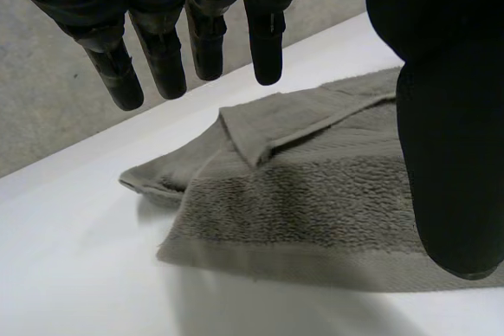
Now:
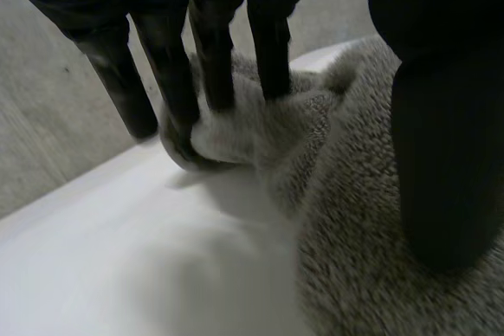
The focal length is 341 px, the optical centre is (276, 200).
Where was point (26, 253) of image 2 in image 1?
[188, 130]
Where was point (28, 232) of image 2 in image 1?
[186, 115]
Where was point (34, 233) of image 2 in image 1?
[191, 117]
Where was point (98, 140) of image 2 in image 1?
[238, 47]
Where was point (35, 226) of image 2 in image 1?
[191, 112]
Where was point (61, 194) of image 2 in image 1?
[206, 89]
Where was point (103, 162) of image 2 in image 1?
[239, 67]
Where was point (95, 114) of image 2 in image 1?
[239, 23]
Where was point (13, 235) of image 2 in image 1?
[175, 116]
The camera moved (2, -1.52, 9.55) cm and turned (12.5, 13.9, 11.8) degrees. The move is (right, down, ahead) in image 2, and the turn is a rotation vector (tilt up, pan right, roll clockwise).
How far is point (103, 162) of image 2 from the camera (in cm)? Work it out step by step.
In image 1: (239, 67)
Lens distortion: small
Without the rotation = (239, 67) rotated by (-12.5, -13.9, -11.8) degrees = (137, 160)
Disparity in x = 137 - 103 = 34 px
Pixels from centre = 137 - 276 = -139 px
Depth = (focal length * move right - pixels from centre * move ahead) / disparity = (341 * 2 - (-139) * 9.55) / 34 = (682 - (-1327.45)) / 34 = 2009.45 / 34 = 59.1 cm
